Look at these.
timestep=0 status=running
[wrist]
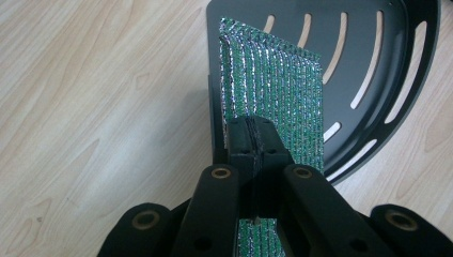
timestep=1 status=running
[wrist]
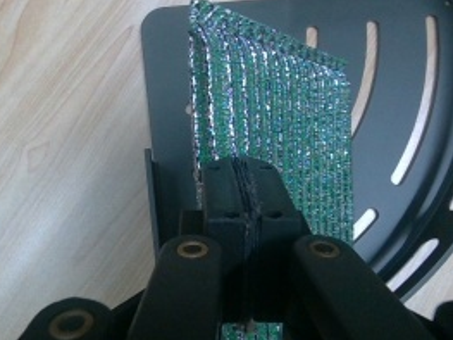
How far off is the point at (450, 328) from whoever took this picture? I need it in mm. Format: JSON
{"answer_mm": 59}
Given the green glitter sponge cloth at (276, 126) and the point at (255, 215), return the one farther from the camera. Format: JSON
{"answer": "green glitter sponge cloth at (276, 126)"}
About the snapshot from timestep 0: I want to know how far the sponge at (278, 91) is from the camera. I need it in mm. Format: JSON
{"answer_mm": 155}
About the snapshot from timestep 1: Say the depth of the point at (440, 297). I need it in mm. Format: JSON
{"answer_mm": 230}
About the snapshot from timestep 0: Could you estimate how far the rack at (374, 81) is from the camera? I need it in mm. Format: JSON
{"answer_mm": 244}
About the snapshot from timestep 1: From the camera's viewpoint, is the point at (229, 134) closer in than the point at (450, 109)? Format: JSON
{"answer": true}
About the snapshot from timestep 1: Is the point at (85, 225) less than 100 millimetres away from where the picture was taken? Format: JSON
{"answer": false}
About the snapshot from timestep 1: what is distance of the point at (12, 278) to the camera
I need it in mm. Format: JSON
{"answer_mm": 210}
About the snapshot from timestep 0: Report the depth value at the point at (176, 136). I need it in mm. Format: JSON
{"answer_mm": 234}
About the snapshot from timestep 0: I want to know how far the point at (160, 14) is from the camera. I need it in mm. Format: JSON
{"answer_mm": 249}
